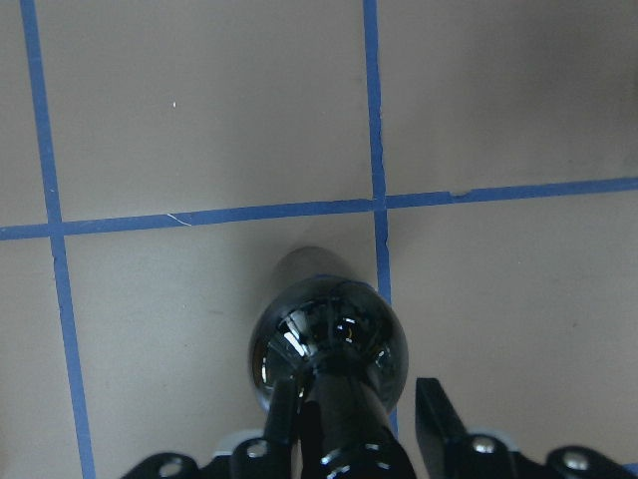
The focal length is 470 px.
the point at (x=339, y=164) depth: 34.9 cm
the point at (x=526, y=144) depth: 35.6 cm
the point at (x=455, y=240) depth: 36.2 cm
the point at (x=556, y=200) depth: 36.3 cm
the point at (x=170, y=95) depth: 33.5 cm
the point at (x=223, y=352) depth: 36.2 cm
